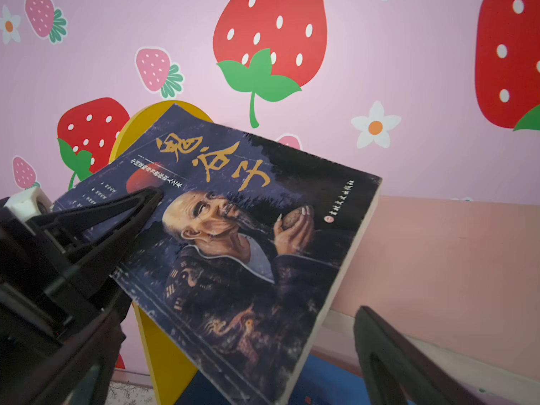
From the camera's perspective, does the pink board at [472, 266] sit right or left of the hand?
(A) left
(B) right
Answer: B
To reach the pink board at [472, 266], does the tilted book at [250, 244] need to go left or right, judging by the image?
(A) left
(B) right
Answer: B
